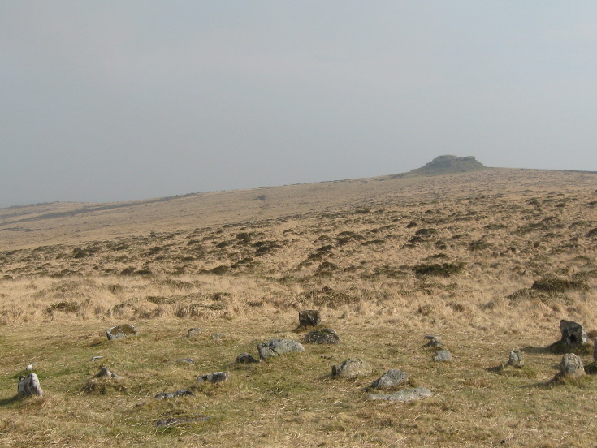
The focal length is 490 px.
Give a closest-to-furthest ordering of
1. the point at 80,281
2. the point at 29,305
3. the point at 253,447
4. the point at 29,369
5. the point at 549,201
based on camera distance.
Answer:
1. the point at 253,447
2. the point at 29,369
3. the point at 29,305
4. the point at 80,281
5. the point at 549,201

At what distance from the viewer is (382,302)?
2115cm

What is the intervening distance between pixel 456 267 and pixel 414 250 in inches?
278

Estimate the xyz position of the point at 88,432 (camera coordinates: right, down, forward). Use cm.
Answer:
(-369, 366, 843)

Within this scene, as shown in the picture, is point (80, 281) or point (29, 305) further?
point (80, 281)

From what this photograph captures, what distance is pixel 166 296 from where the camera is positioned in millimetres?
24187

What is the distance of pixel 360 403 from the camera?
9451 millimetres

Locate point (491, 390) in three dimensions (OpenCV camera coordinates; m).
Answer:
(3.97, 3.44, 10.07)

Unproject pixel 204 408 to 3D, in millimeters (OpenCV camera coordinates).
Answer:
(-1849, 3632, 9493)

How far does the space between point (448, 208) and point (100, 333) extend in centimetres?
4607

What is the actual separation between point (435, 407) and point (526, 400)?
182cm

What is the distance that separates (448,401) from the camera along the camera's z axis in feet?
30.7

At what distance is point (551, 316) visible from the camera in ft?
58.1

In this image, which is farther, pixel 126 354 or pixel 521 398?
pixel 126 354

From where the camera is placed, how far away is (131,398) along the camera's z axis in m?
10.3

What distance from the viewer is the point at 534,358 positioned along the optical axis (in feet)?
41.9

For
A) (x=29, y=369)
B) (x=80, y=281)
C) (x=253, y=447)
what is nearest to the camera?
(x=253, y=447)

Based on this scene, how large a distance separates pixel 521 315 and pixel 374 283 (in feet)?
28.7

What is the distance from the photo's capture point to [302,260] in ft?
113

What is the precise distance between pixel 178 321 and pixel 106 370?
7.41 m

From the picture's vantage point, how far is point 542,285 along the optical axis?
2223 centimetres

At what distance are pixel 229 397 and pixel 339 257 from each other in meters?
24.8
